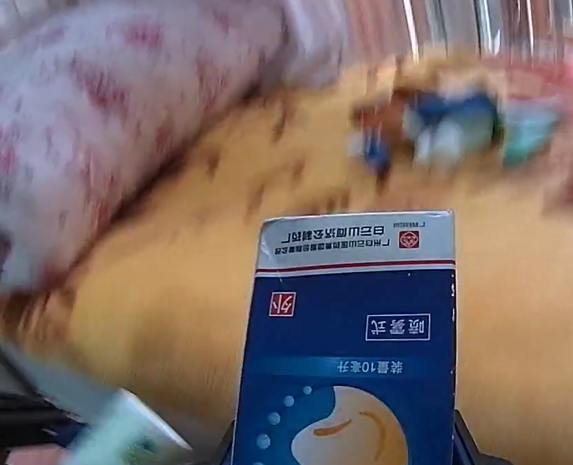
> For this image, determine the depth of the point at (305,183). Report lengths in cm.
45.3 cm
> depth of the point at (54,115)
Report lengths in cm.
40.9 cm
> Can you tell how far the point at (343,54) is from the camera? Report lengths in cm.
76.2 cm
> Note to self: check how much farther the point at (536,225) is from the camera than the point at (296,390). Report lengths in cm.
20.2 cm
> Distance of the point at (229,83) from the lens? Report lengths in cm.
67.9 cm
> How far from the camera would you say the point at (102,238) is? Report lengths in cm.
48.2 cm
